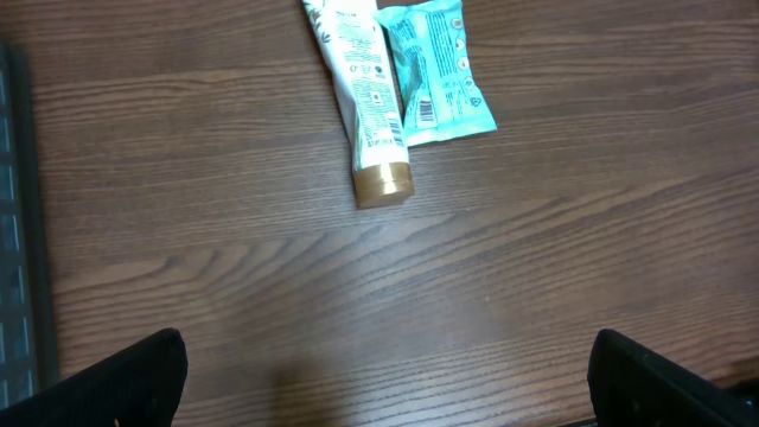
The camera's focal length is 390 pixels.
- The tube at [346, 27], left of the hand or right of it?
- Left for the tube at [346, 27].
- The green packet, left of the hand or right of it?
- Right for the green packet.
- Robot self-check: advance 14 cm in gripper direction; still short of the green packet? Reply YES or NO.
- YES
